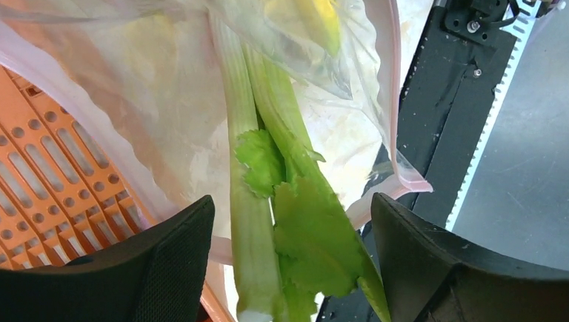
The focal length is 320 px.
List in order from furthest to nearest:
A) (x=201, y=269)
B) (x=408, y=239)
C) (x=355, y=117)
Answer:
(x=355, y=117) > (x=201, y=269) > (x=408, y=239)

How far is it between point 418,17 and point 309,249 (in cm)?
33.4

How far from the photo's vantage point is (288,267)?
13.2 centimetres

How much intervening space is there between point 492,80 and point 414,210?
185mm

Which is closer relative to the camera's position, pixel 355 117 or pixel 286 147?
pixel 286 147

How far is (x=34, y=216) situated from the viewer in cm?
31.3

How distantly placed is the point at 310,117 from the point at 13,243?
319 millimetres

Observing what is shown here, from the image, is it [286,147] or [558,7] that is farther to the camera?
[558,7]

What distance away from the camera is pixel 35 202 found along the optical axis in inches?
12.27

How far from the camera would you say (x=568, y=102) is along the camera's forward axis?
0.40m

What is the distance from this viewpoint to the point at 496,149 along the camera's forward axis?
39.6 cm

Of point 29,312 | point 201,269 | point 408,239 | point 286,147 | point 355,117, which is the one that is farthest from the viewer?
point 355,117

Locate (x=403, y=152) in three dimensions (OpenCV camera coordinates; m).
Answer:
(0.143, -0.011, 0.379)

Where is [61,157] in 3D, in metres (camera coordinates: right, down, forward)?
(-0.213, -0.004, 0.310)

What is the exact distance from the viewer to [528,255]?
0.43 m

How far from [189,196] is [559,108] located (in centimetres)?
47.2

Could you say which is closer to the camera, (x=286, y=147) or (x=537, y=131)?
(x=286, y=147)

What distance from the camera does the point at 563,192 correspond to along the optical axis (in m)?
0.42

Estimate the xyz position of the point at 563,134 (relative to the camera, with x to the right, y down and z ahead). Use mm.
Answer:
(369, -35, 407)

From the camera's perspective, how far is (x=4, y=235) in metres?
0.31

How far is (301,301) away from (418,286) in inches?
2.11

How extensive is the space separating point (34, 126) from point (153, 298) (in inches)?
11.91

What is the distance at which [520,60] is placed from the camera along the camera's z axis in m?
0.38
